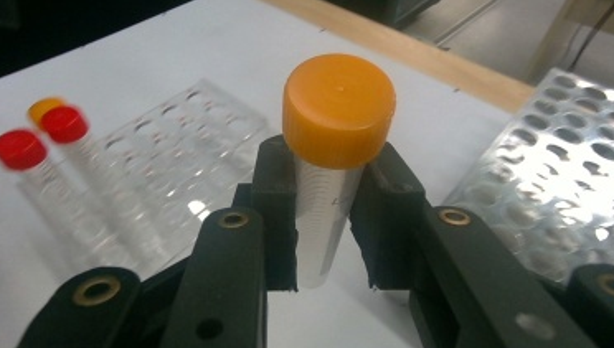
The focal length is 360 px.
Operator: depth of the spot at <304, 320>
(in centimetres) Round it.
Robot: 25 cm
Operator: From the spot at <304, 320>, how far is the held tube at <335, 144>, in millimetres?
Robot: 216 mm
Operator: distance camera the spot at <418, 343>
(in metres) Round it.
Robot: 0.24 m
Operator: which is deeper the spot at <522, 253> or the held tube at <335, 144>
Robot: the spot at <522, 253>
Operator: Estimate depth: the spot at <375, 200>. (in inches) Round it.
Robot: 3 in
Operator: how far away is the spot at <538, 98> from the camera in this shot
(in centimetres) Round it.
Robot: 30 cm
